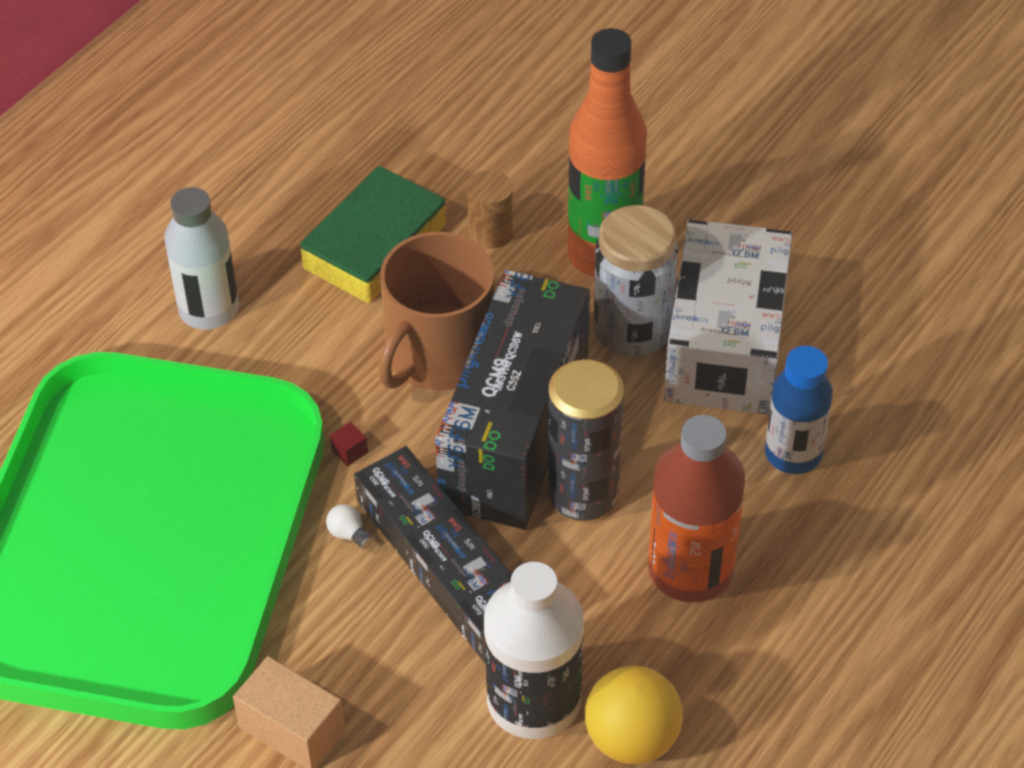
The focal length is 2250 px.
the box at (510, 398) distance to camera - 1.64 meters
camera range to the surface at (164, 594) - 1.64 meters
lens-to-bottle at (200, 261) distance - 1.74 meters
